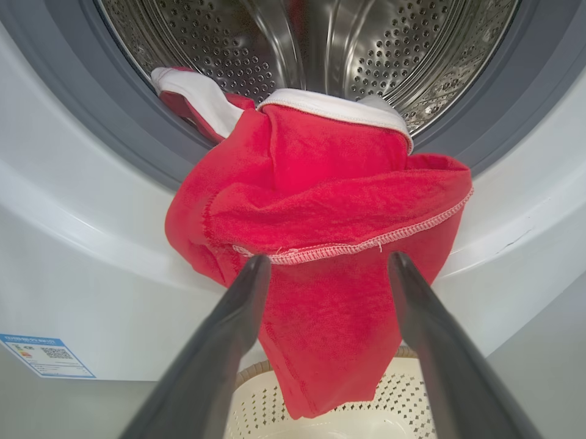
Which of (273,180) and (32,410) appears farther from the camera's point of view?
(32,410)

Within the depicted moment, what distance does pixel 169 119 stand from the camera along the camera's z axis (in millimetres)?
240

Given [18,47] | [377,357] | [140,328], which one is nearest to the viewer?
[18,47]

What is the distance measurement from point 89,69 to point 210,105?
8.1cm

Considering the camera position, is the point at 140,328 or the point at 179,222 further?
the point at 140,328

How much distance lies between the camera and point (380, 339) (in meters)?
0.204

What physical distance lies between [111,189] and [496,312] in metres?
0.363

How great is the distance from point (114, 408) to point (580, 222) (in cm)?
53.7

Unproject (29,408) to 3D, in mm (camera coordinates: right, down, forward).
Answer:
(-324, 233, 386)

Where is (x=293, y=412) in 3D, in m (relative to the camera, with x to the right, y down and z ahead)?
(0.000, 0.166, 0.259)

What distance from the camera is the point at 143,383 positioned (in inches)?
16.42

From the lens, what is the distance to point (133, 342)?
33.6cm

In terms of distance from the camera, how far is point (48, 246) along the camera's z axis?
0.235 metres

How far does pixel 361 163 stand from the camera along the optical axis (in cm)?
19.3

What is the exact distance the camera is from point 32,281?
26.6 cm

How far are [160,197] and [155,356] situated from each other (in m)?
0.229

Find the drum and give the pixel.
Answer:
(328, 43)

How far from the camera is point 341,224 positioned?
139 mm
